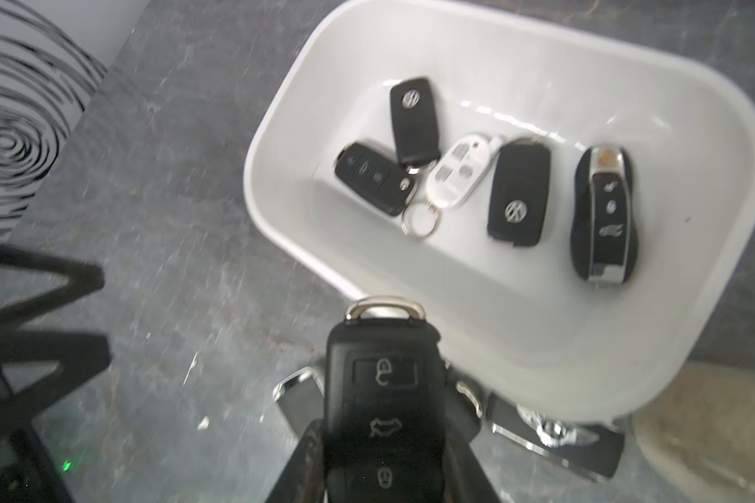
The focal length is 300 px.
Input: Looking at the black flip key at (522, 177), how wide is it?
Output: about 3.3 centimetres
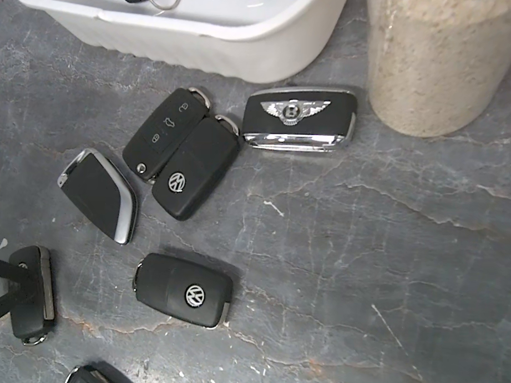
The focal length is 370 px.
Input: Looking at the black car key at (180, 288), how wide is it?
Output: about 3.3 centimetres
